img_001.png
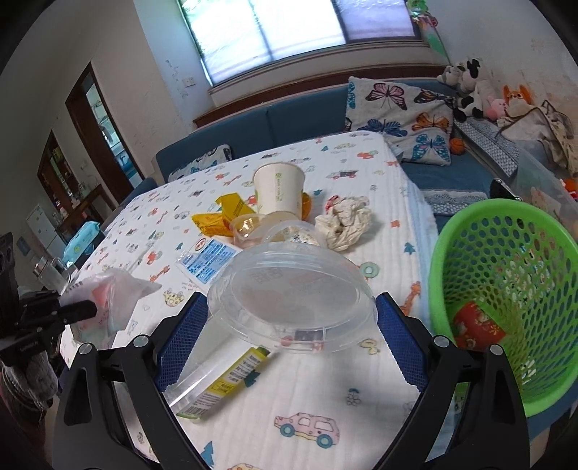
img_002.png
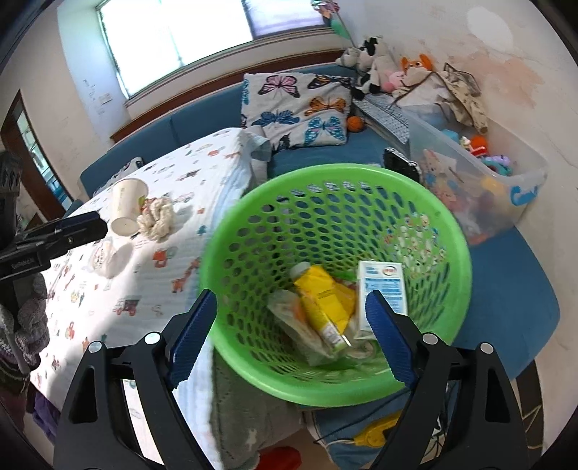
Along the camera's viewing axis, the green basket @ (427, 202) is 21.3 cm out.
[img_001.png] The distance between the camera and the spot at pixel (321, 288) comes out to 12.1 cm.
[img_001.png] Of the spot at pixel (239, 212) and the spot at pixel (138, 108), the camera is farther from the spot at pixel (138, 108).
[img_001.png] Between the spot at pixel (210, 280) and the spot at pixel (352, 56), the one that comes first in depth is the spot at pixel (210, 280).
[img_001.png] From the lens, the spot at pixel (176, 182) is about 69.9 cm away.
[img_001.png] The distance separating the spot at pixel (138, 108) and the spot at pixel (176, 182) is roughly 143.9 cm.
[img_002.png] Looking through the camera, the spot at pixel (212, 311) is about 10.6 cm away.
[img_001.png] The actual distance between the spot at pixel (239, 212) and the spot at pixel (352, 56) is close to 186.9 cm.
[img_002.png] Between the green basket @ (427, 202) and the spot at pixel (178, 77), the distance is 212.9 cm.
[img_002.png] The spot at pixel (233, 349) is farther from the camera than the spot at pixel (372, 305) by 5.3 cm.
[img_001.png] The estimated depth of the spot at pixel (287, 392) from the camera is 15.3 cm.
